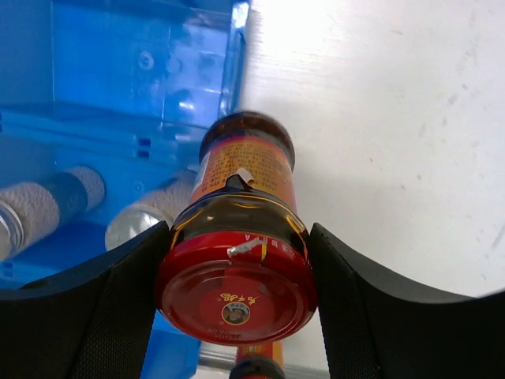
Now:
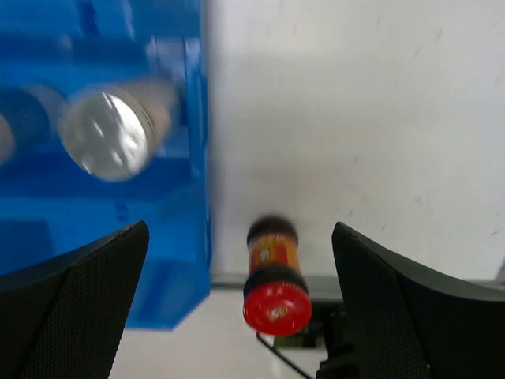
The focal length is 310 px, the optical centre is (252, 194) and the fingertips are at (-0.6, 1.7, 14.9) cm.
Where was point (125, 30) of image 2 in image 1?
[170, 158]
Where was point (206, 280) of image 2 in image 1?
[195, 358]
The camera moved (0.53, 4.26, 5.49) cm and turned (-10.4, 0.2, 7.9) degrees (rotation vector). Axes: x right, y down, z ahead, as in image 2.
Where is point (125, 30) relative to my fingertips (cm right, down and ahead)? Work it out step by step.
Same point in image 1: (170, 158)
Lens distortion: small
With the camera's turn undone = (170, 158) rotated by (10.4, -0.2, -7.9) degrees = (158, 112)
Parallax in y = 112 - 30 = 82 px
Pixels from centre = 112 - 194 = -82 px
Depth = (focal length * move down - pixels from centre * move ahead) / parallax = (310 * 4.26 - (-82) * 5.49) / 82 = (1320.6 - (-450.18)) / 82 = 1770.78 / 82 = 21.6 cm
Right of the camera ~ -9.0 cm
Down from the camera ~ -11.6 cm
From the fingertips = (right, down, depth) - fingertips = (-9.0, -11.6, 21.6) - (-0.6, 1.7, 14.9) = (-8.4, -13.3, 6.7) cm
Would closing now pinch that exact spot? no
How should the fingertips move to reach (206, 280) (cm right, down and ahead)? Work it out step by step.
Same point in image 1: (195, 358)
Lens distortion: small, but there's too little parallax to triangulate reliably
Depth by eye ~ 38.2 cm
Right of the camera = (x - centre x) * depth / focal length = (206 - 252) * 38.2 / 310 = -5.7 cm
Down from the camera = (y - centre y) * depth / focal length = (280 - 194) * 38.2 / 310 = 10.6 cm
From the fingertips = (right, down, depth) - fingertips = (-5.7, 10.6, 38.2) - (-0.6, 1.7, 14.9) = (-5.1, 8.9, 23.3) cm
Would closing now pinch that exact spot? no
